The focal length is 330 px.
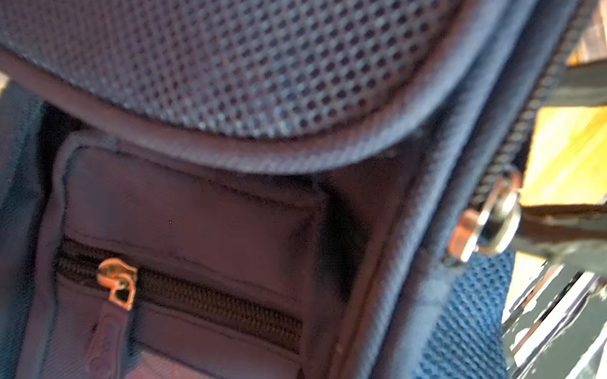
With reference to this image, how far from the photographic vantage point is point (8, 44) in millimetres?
82

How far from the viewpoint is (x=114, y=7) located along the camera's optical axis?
71mm

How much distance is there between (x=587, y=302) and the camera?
1.080 feet

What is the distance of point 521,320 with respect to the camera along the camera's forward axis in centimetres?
31.0

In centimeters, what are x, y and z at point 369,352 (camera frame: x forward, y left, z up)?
(7.5, -1.6, -3.5)

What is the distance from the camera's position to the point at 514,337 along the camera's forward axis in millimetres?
311

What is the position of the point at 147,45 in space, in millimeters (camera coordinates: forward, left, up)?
(67, 31, 27)

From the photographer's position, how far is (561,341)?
0.33m

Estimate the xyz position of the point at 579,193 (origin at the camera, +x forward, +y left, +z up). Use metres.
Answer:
(0.309, -0.282, -0.004)

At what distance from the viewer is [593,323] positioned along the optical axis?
1.099 ft

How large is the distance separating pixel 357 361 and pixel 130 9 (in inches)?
3.39

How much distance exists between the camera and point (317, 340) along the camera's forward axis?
0.09 meters

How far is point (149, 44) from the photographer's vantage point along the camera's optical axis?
6.7 centimetres
